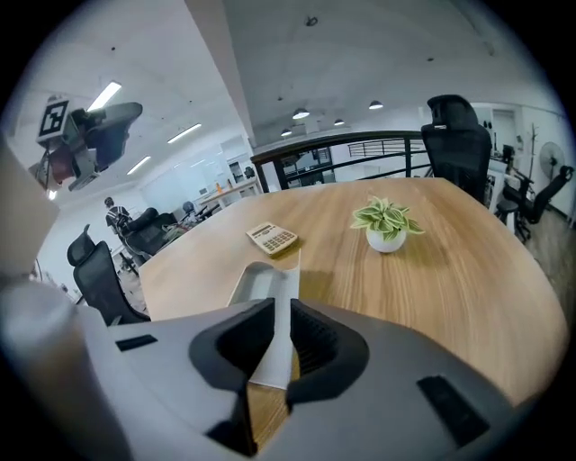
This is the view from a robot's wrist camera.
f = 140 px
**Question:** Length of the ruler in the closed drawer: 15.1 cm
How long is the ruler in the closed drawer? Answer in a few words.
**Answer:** 15.1 cm

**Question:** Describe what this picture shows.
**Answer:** A gripper with black fingertips reaches over a table holding a calculator, a potted plant and a pale, shallow object, in an open office with black chairs.

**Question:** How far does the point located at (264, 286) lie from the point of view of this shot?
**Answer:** About 20.9 cm.

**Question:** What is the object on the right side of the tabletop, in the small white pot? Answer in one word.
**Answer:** Plant

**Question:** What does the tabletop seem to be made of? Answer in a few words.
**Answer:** Light brown wood

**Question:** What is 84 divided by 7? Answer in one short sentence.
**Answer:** 84 divided by 7 is 12.

